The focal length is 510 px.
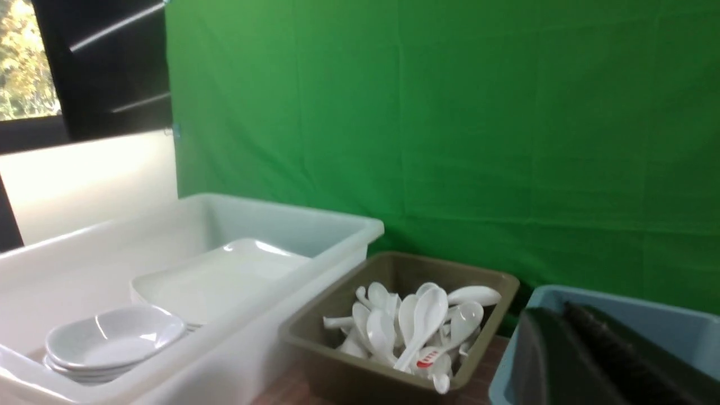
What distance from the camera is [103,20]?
1.14m

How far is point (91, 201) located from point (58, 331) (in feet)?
6.08

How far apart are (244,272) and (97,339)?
0.28 meters

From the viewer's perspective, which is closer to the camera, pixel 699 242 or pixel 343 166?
pixel 699 242

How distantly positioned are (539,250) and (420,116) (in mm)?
254

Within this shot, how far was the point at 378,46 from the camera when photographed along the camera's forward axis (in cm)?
74.8

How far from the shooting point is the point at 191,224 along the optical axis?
0.93 metres

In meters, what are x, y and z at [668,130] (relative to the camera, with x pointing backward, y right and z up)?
(-0.595, 0.346, 0.094)

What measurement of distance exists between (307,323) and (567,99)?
1.402 ft

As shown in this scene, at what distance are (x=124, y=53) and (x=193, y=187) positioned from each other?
42.4 centimetres

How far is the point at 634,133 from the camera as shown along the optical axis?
61.3cm

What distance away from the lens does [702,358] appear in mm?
606

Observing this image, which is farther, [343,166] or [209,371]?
[343,166]

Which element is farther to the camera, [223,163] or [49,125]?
[49,125]

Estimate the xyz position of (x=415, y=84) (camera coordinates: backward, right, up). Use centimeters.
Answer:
(-73.4, 6.6, 18.4)

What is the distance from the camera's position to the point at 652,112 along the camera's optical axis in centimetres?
59.8

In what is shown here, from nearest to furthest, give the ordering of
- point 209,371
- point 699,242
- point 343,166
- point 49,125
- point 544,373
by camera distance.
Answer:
point 544,373
point 209,371
point 699,242
point 343,166
point 49,125

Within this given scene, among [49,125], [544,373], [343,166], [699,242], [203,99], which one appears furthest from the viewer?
[49,125]

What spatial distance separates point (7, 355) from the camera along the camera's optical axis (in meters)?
0.45

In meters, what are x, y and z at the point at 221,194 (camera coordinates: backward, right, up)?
(-0.981, -0.285, 0.034)

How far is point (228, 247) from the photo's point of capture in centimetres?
85.9

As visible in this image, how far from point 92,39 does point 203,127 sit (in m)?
0.40

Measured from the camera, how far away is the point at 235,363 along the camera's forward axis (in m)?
0.55
